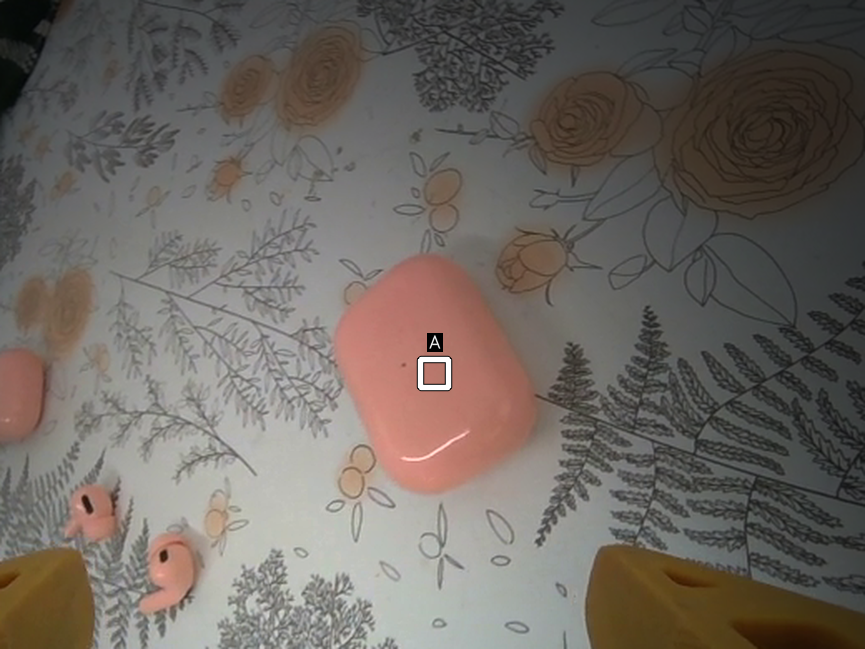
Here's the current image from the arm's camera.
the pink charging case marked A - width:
4 centimetres
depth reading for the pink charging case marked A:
16 centimetres
